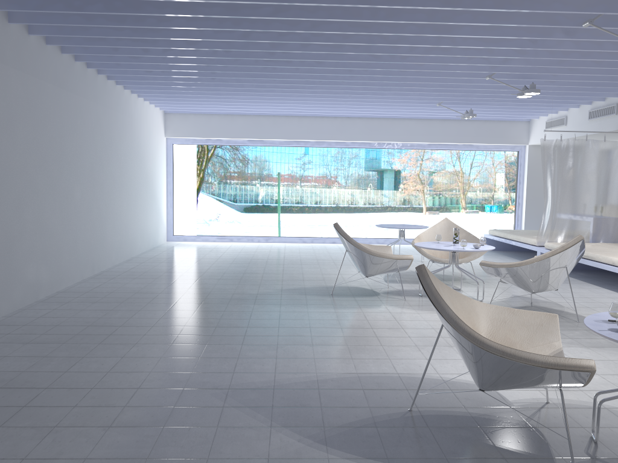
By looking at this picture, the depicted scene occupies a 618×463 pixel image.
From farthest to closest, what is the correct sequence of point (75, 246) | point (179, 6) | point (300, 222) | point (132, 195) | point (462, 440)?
1. point (300, 222)
2. point (132, 195)
3. point (75, 246)
4. point (179, 6)
5. point (462, 440)

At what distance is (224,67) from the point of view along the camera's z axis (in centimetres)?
629

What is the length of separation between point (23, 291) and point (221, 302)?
177cm

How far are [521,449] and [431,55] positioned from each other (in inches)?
159

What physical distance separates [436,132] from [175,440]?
29.4 feet

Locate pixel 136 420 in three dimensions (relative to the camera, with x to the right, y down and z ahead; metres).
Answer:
(-0.83, 0.91, 2.57)

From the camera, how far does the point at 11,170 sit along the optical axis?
15.0 feet

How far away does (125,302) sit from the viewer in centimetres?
506

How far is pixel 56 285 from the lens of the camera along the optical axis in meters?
5.50

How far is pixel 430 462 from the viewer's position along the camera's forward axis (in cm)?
223

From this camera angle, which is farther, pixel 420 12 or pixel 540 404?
pixel 420 12

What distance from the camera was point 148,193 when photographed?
9002mm

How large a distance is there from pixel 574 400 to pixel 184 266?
543cm

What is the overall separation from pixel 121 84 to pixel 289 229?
5.66 meters

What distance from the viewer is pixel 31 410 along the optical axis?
265cm

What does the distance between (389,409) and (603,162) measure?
6.46 meters

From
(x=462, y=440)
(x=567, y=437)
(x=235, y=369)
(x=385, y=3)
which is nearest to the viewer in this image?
(x=567, y=437)

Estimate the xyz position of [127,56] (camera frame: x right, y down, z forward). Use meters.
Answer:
(-2.00, -1.93, 5.90)

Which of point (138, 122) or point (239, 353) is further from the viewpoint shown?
point (138, 122)

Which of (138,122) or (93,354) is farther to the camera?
(138,122)

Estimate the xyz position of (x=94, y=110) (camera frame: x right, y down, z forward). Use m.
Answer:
(-2.60, -1.47, 6.49)

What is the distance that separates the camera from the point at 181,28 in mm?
4567

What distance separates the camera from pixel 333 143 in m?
10.4
